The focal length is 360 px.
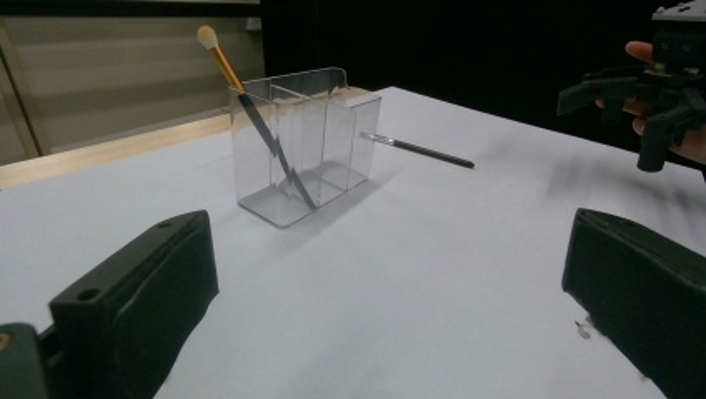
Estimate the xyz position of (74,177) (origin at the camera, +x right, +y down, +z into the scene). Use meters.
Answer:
(-0.249, -0.020, 0.319)

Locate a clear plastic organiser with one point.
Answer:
[303,140]

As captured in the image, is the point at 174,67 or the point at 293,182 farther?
the point at 174,67

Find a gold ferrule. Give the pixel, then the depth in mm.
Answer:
[228, 70], 252 mm

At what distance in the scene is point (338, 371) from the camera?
0.616ft

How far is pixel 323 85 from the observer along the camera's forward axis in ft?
1.12

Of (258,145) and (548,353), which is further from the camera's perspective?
(258,145)

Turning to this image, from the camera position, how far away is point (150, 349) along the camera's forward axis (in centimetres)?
6.1

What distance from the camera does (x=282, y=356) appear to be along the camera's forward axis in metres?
0.19

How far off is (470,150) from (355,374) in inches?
14.24

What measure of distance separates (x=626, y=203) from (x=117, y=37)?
5.106ft

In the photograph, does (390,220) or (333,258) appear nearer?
(333,258)

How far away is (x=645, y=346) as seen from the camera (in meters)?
0.06

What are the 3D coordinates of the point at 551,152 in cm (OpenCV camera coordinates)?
(27.3, -6.6, 49.6)

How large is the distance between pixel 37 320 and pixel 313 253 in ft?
0.53

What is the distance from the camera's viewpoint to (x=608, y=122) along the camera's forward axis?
408 millimetres

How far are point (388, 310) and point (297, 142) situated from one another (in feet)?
0.43

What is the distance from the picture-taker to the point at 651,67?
1.204ft

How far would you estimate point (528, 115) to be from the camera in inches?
43.83
